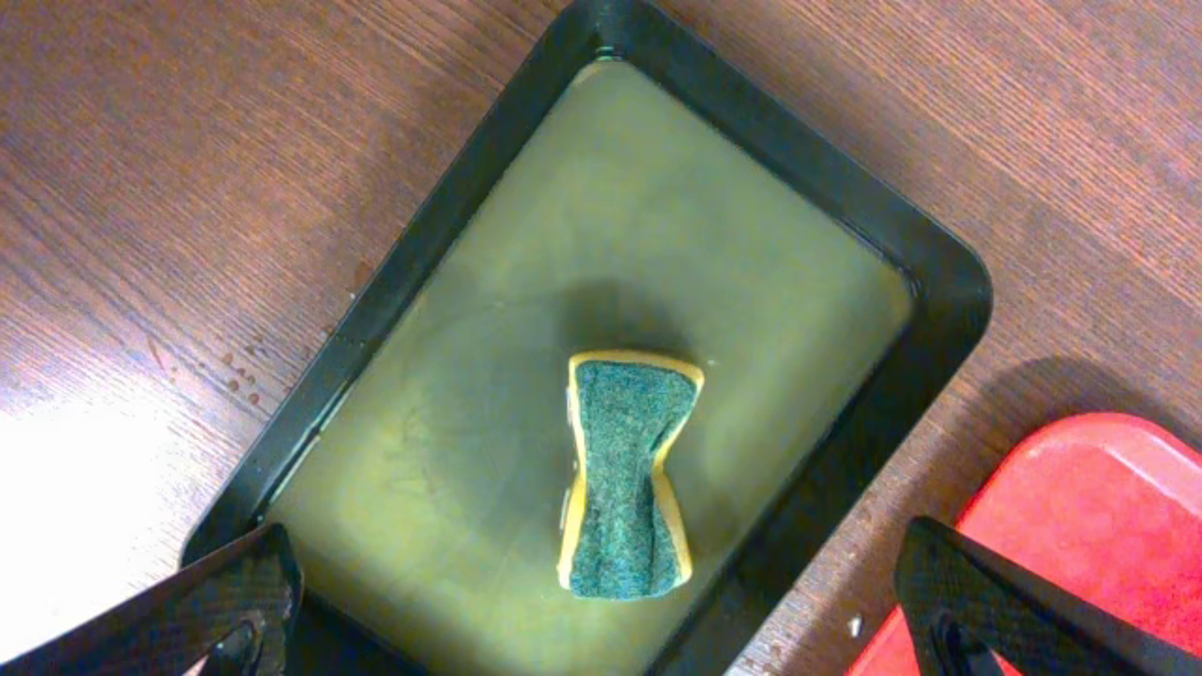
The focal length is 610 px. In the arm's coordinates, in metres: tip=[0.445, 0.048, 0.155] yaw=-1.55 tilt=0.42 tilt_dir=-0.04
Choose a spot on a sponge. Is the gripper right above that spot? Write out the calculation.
Sponge: at (631, 468)
Going straight down, the gripper lands at: (590, 418)
Error right in the image: about 0.016 m
Error up in the image: about -0.019 m
Image right, in the arm's axes = (cos(yaw), sin(yaw)) = (cos(-1.55), sin(-1.55)) = (0.021, -1.000)
Image up, in the arm's axes = (-sin(yaw), cos(yaw)) = (1.000, 0.021)
Move = error right * image right + error up * image up = 0.016 * (0.021, -1.000) + (-0.019) * (1.000, 0.021) = (-0.019, -0.016) m
New position = tip + move = (0.445, 0.048) + (-0.019, -0.016) = (0.426, 0.032) m
Distance to move = sqrt((-0.019)^2 + (-0.016)^2) = 0.025 m
Lined up (within 0.02 m)? 0.025 >= 0.02, so no
